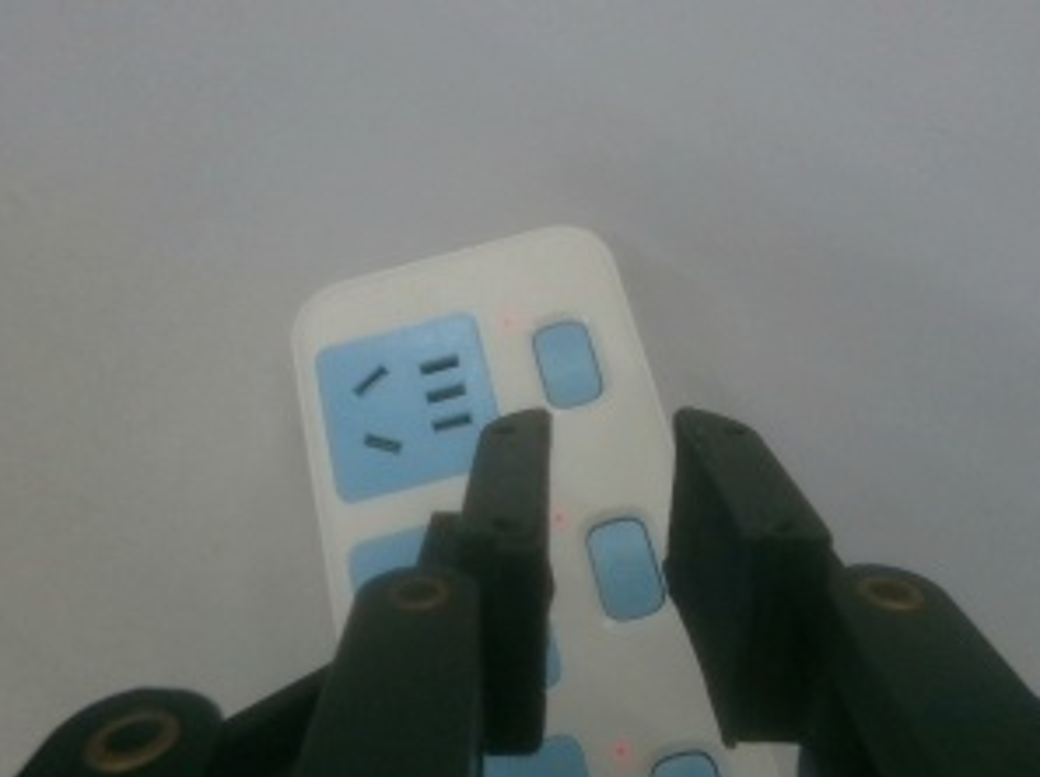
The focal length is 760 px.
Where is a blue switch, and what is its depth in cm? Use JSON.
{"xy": [565, 341], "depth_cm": 15.6}
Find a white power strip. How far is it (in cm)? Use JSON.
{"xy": [481, 334], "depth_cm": 15.7}
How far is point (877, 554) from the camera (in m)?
0.166
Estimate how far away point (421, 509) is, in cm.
14.6
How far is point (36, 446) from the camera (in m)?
0.189
